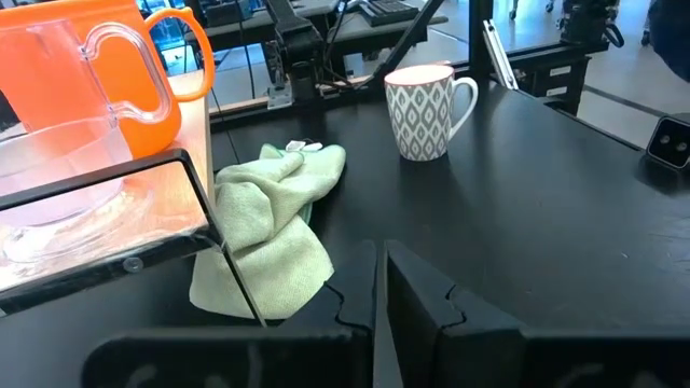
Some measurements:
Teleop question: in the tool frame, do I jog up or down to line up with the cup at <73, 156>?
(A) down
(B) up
(B) up
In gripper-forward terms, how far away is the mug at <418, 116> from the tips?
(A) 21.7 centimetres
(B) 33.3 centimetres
(B) 33.3 centimetres
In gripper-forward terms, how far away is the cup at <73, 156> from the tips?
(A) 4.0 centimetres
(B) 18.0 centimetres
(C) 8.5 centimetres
(A) 4.0 centimetres
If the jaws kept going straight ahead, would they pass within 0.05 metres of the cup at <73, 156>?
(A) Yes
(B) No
(B) No
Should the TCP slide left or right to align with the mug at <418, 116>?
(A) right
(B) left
(A) right
